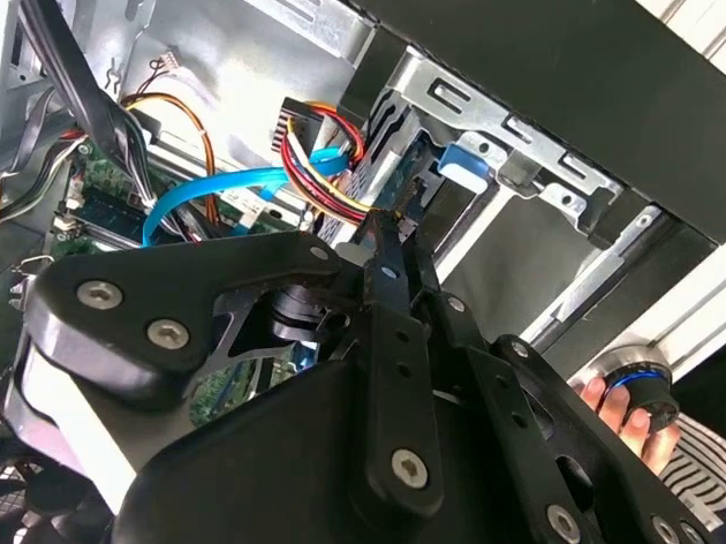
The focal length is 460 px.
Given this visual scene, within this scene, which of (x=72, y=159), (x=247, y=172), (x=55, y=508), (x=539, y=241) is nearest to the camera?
(x=247, y=172)

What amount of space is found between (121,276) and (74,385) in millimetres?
19

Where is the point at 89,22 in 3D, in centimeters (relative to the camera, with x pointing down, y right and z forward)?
(-11.7, -12.8, 21.1)

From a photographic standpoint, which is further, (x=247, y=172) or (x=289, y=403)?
(x=247, y=172)

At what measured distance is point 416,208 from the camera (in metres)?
0.16

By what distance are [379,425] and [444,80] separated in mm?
96

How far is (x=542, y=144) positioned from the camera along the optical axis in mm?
134

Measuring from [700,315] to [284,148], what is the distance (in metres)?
0.40

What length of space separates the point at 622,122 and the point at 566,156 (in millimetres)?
17

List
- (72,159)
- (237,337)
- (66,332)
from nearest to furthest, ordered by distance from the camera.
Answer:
(66,332) < (237,337) < (72,159)

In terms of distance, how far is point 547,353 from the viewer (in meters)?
0.17

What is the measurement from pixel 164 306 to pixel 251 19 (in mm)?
246

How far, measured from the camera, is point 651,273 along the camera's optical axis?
154mm

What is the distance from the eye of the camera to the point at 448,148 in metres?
0.15

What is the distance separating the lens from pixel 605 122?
4.97 inches

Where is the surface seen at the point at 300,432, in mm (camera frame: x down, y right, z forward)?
(24, -9, 68)

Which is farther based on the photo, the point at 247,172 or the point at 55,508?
the point at 55,508

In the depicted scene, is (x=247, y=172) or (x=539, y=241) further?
(x=539, y=241)

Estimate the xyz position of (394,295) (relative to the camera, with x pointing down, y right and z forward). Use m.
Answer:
(0.006, 0.008, 0.114)

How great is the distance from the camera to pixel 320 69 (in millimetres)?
280

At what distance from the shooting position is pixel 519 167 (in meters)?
0.16

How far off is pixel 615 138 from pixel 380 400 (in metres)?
0.11

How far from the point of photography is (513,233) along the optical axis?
0.835 feet
